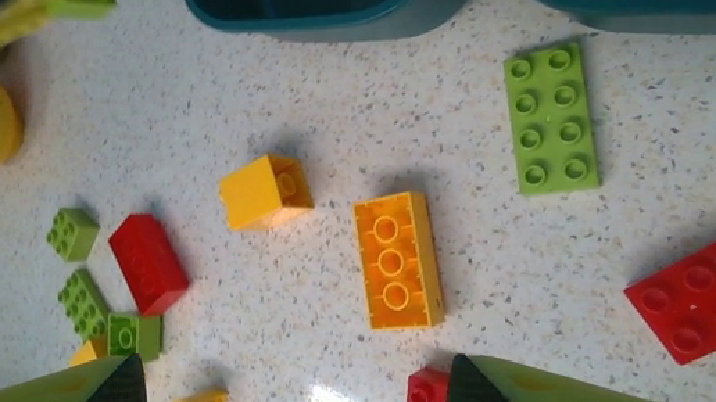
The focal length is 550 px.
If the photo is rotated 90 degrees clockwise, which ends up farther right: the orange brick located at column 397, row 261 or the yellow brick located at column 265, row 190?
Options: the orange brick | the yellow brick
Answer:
the yellow brick
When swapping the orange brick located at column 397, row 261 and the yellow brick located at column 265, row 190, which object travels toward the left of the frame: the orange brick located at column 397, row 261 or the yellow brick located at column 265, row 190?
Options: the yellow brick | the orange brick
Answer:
the orange brick
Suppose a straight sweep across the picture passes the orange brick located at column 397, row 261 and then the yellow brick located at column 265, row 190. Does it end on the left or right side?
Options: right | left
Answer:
left
